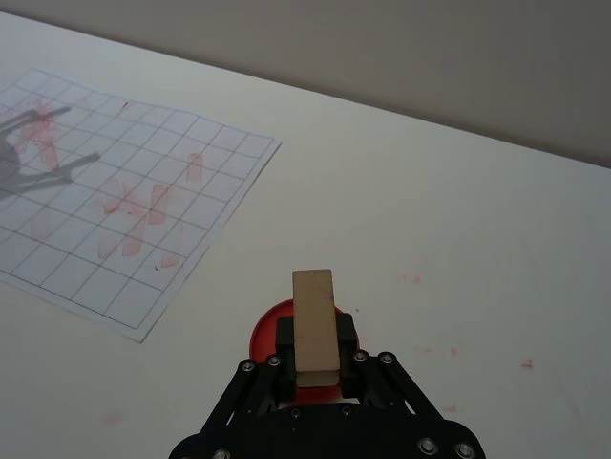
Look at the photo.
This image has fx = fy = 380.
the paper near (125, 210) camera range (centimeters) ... 28.6
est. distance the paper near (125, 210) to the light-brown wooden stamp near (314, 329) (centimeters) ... 20.0
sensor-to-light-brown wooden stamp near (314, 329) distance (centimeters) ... 15.7
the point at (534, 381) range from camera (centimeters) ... 22.3
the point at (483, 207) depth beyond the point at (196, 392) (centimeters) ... 9.4
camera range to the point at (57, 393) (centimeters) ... 20.6
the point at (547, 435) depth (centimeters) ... 20.5
